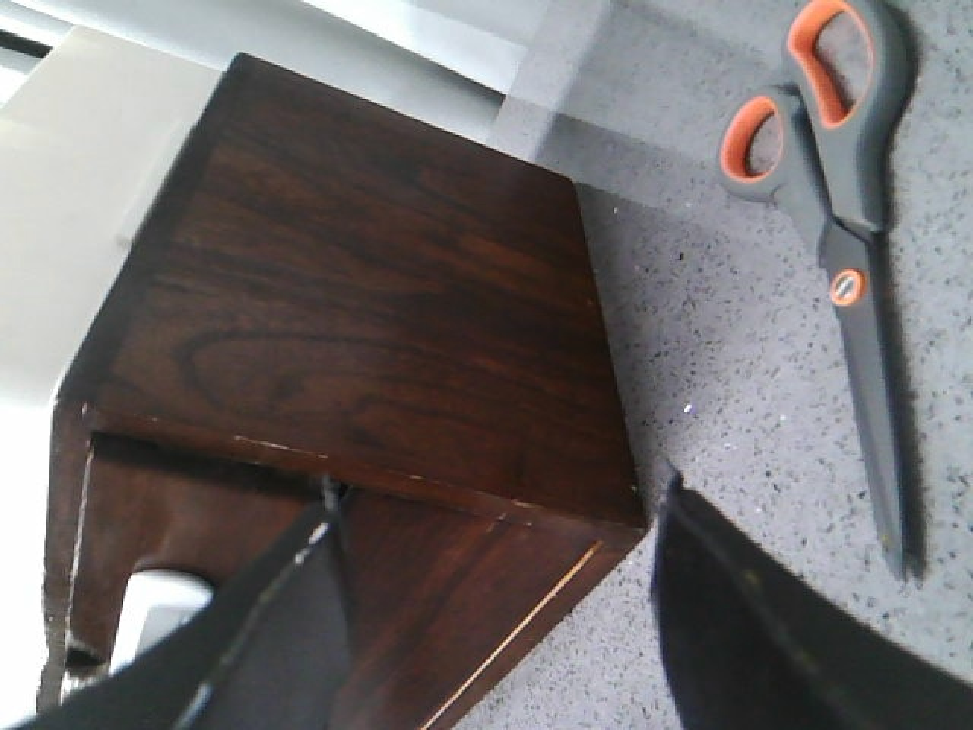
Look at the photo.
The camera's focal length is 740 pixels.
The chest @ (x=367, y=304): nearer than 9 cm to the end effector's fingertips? No.
